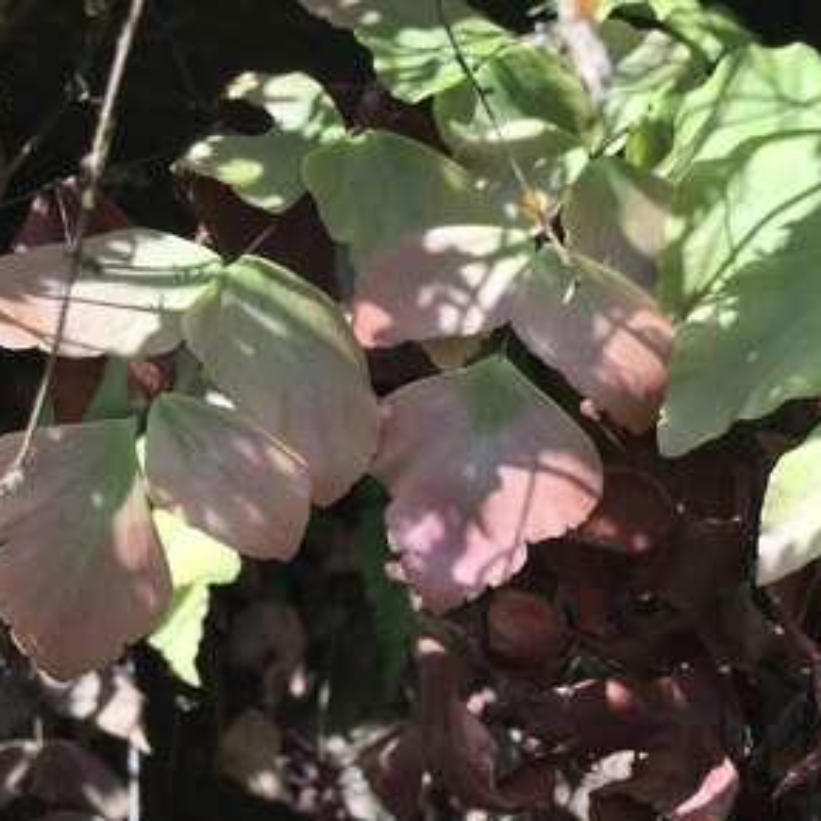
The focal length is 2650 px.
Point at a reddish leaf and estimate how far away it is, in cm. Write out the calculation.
Location: (69, 544)
Endpoints: (43, 428), (97, 666)
Size in the image = sqrt((97 - 43)^2 + (666 - 428)^2) = 244 px
Real size: about 4.2 cm
Depth = focal length * real size / size in the image = 2650 * 4.2 / 244 = 45.6 cm
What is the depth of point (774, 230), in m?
0.483
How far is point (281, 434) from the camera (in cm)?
45.5
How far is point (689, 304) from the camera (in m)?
0.485
